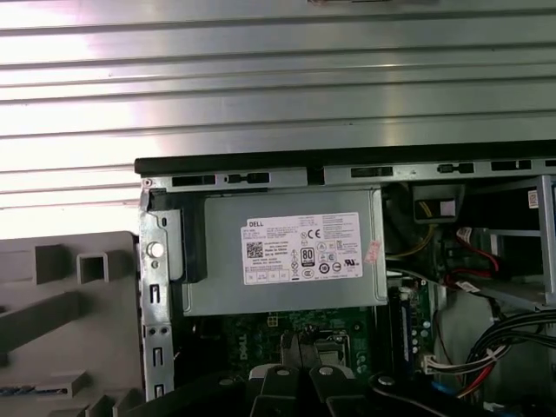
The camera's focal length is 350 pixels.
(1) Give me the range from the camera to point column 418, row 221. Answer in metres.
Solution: About 0.229 metres from the camera.
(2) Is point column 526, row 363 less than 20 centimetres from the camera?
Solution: no
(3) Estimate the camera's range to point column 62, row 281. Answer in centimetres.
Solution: Depth: 36.6 centimetres.
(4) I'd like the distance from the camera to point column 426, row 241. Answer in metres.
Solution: That's 0.315 metres.
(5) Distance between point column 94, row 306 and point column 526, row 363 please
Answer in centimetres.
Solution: Around 47.8 centimetres.
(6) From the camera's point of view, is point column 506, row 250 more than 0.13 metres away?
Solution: yes
